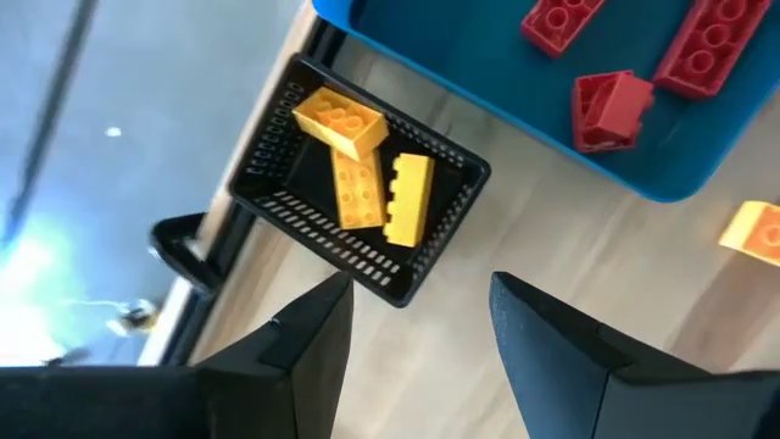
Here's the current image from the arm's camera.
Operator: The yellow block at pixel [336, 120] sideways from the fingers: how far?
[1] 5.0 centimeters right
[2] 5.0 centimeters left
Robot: [2]
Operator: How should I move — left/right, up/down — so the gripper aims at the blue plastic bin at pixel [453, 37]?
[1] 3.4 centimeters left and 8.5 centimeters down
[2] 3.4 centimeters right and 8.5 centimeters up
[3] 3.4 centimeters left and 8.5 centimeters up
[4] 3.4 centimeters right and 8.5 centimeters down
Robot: [2]
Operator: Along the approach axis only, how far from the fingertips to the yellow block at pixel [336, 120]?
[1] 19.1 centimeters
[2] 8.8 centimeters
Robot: [1]
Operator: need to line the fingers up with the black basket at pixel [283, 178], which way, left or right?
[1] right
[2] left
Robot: [2]
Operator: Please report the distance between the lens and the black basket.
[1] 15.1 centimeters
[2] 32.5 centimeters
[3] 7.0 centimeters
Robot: [2]
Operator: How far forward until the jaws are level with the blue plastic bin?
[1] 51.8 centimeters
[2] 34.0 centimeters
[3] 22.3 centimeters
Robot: [3]
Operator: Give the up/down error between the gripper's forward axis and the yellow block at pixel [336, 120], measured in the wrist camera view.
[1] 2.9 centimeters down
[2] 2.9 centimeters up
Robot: [2]
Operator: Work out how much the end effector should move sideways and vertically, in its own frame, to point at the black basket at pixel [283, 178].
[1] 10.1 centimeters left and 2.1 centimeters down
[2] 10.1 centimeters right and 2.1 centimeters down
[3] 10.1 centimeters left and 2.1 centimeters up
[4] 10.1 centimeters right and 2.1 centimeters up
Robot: [1]
